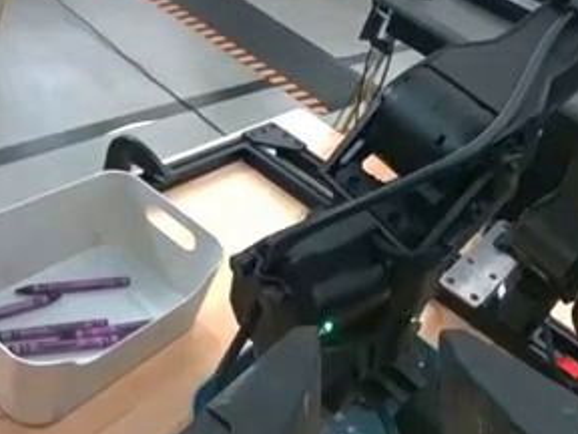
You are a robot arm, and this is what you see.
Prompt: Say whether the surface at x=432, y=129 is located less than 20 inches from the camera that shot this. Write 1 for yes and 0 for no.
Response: 1

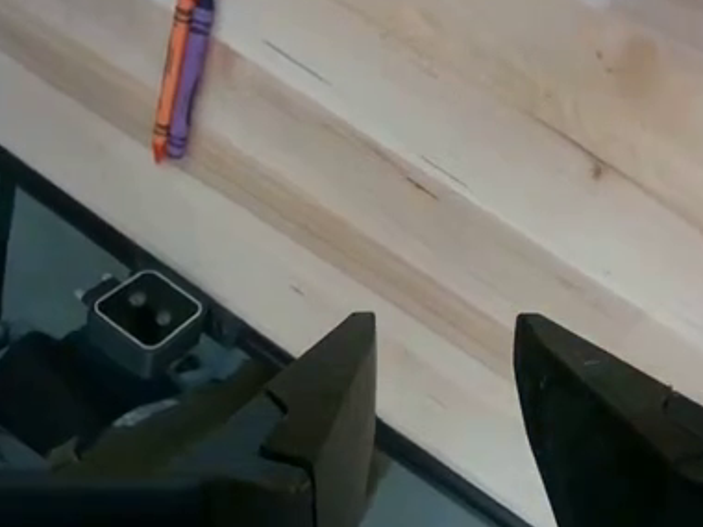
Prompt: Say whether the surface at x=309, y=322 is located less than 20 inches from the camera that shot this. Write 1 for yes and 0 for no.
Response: 1

